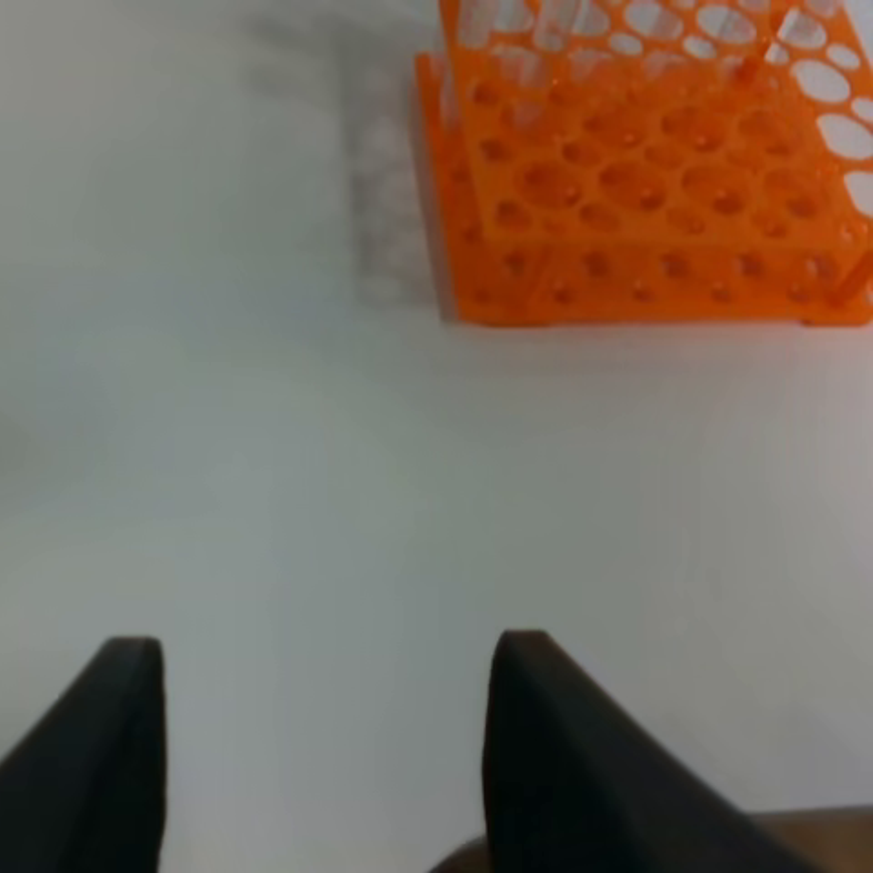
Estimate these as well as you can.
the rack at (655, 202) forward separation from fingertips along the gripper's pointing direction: 37.4 cm
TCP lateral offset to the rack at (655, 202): right 15.1 cm
